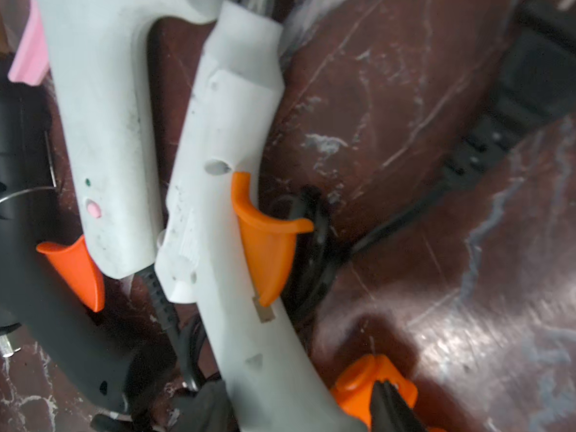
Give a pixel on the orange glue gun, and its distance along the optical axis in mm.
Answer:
(363, 376), 116 mm

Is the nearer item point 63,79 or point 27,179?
point 63,79

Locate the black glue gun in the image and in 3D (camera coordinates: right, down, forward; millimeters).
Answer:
(5, 208), at (-142, -3, 169)

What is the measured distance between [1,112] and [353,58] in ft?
0.525

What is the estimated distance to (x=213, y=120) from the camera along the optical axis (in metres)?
0.102

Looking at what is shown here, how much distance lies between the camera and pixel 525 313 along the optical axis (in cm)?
10.0

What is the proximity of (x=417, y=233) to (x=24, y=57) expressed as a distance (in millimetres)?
168

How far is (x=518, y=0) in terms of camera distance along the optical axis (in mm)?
82

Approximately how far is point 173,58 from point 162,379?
14.9 centimetres

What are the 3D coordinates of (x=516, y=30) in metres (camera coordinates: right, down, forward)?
(0.060, -0.045, 0.084)

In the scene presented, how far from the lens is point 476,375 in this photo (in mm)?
113

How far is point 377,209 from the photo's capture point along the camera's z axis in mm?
113

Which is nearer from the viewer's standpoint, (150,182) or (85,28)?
(85,28)

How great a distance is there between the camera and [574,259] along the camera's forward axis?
0.299ft

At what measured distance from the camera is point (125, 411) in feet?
0.527

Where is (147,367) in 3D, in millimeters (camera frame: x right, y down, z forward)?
(-71, 72, 169)

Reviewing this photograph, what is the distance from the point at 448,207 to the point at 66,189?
0.198 meters

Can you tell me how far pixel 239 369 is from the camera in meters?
0.094
